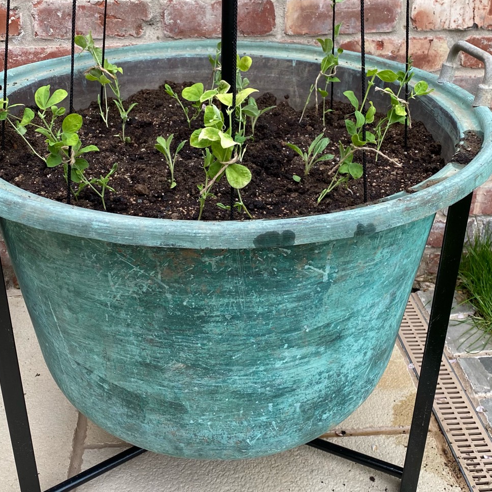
The range from the camera to the sweet pea seedling seen at (105, 81) is 1.26 metres.
